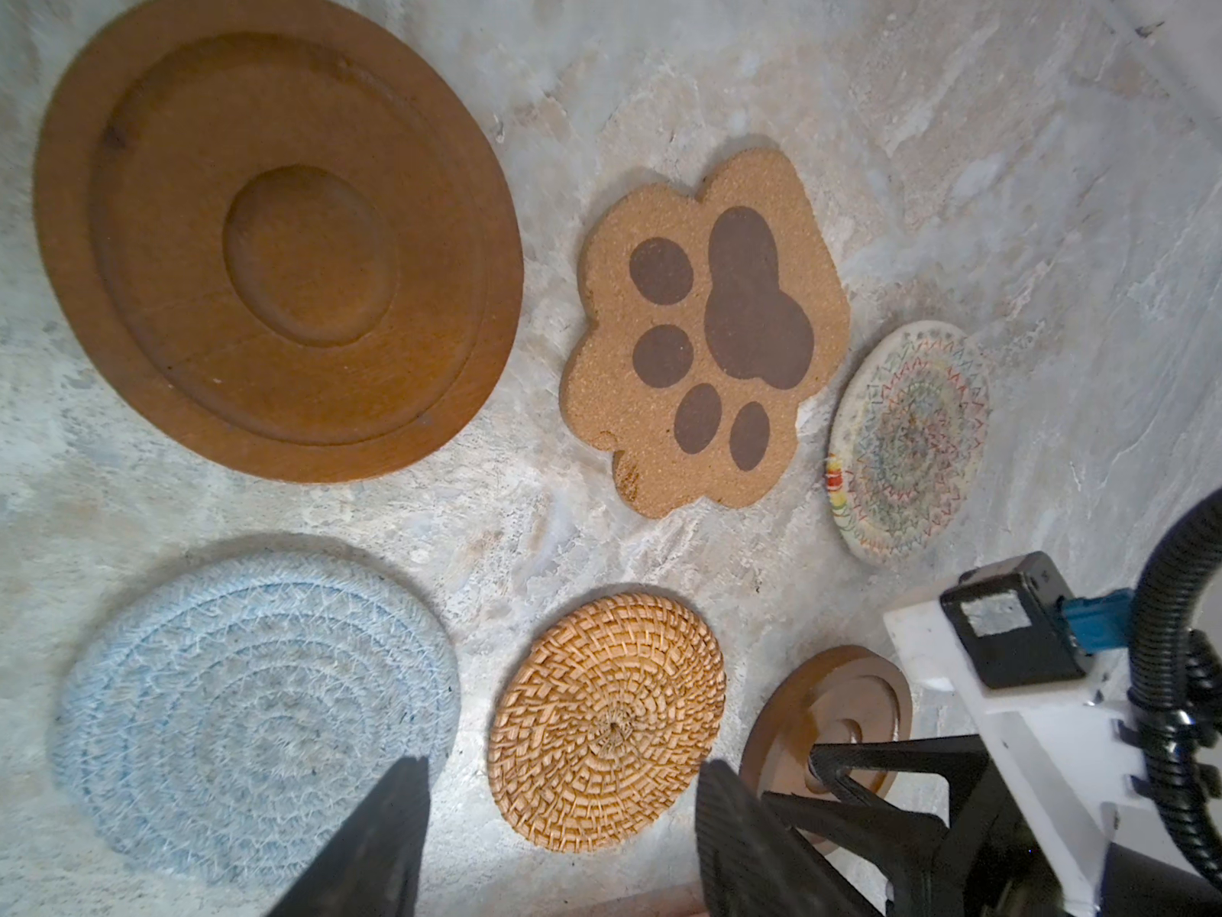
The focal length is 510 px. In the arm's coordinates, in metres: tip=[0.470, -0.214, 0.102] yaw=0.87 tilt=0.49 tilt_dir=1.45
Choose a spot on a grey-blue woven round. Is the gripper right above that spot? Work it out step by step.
Grey-blue woven round: at (256, 689)
Where the gripper would land: (451, 593)
Gap right in the image ~ -0.059 m
Gap up in the image ~ -0.017 m
Image right, in the arm's axes = (cos(yaw), sin(yaw)) = (cos(0.87), sin(0.87)) = (0.645, 0.764)
Image up, in the arm's axes = (-sin(yaw), cos(yaw)) = (-0.764, 0.645)
Move = gap right * image right + gap up * image up = -0.059 * (0.645, 0.764) + (-0.017) * (-0.764, 0.645) = (-0.025, -0.056) m
New position = tip + move = (0.470, -0.214) + (-0.025, -0.056) = (0.445, -0.270) m
Length of the move = sqrt((-0.025)**2 + (-0.056)**2) = 0.061 m
Lined up (within 0.02 m)? 0.061 >= 0.02, so no
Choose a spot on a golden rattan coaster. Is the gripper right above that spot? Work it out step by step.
Golden rattan coaster: at (607, 720)
Where the gripper would land: (451, 593)
Gap right in the image ~ 0.060 m
Gap up in the image ~ -0.060 m
Image right, in the arm's axes = (cos(yaw), sin(yaw)) = (cos(0.87), sin(0.87)) = (0.645, 0.764)
Image up, in the arm's axes = (-sin(yaw), cos(yaw)) = (-0.764, 0.645)
Move = gap right * image right + gap up * image up = 0.060 * (0.645, 0.764) + (-0.060) * (-0.764, 0.645) = (0.085, 0.007) m
New position = tip + move = (0.470, -0.214) + (0.085, 0.007) = (0.555, -0.207) m
Length of the move = sqrt(0.085**2 + 0.007**2) = 0.085 m
Lined up (within 0.02 m)? 0.085 >= 0.02, so no
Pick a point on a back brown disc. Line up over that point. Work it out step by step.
Back brown disc: at (276, 221)
Where the gripper would land: (451, 593)
Gap right in the image ~ -0.042 m
Gap up in the image ~ 0.104 m
Image right, in the arm's axes = (cos(yaw), sin(yaw)) = (cos(0.87), sin(0.87)) = (0.645, 0.764)
Image up, in the arm's axes = (-sin(yaw), cos(yaw)) = (-0.764, 0.645)
Move = gap right * image right + gap up * image up = -0.042 * (0.645, 0.764) + 0.104 * (-0.764, 0.645) = (-0.107, 0.035) m
New position = tip + move = (0.470, -0.214) + (-0.107, 0.035) = (0.363, -0.179) m
Length of the move = sqrt((-0.107)**2 + 0.035**2) = 0.113 m
Lined up to begin with (within 0.02 m)? 0.113 >= 0.02, so no
